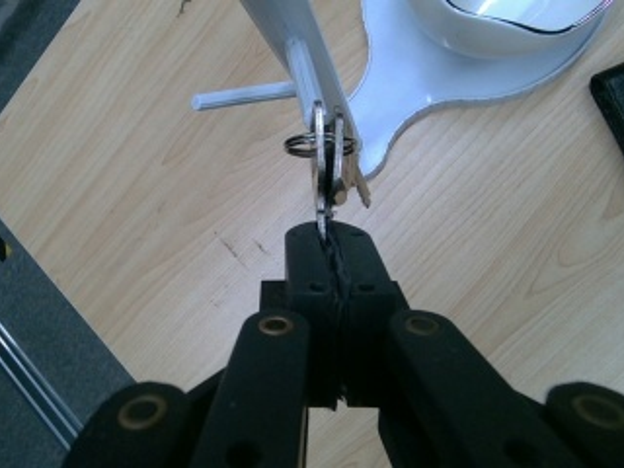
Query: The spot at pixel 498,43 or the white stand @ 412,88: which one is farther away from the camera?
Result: The white stand @ 412,88, I'd say.
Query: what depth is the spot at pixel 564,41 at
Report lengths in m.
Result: I'd estimate 0.299 m.
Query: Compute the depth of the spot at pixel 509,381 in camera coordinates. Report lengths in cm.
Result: That's 31.1 cm.
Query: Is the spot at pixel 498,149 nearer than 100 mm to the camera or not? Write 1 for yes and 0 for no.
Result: 0
